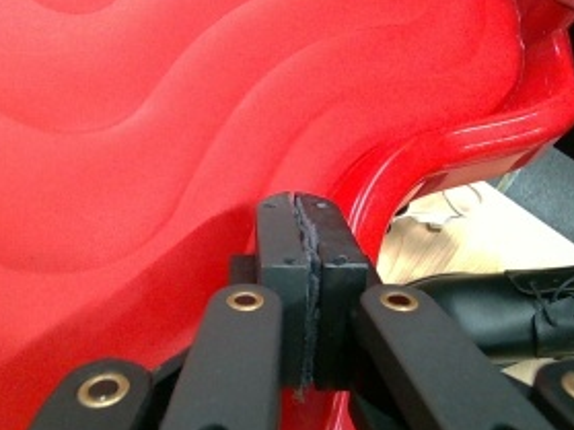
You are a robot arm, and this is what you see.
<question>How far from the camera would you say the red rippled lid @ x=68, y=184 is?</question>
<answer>98mm</answer>
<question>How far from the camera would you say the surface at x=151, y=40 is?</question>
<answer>106mm</answer>
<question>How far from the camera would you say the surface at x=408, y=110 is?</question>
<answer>152mm</answer>
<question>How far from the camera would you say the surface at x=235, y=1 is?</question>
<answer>120mm</answer>
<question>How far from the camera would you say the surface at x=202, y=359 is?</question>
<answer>60mm</answer>
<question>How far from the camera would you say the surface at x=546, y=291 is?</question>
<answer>416mm</answer>
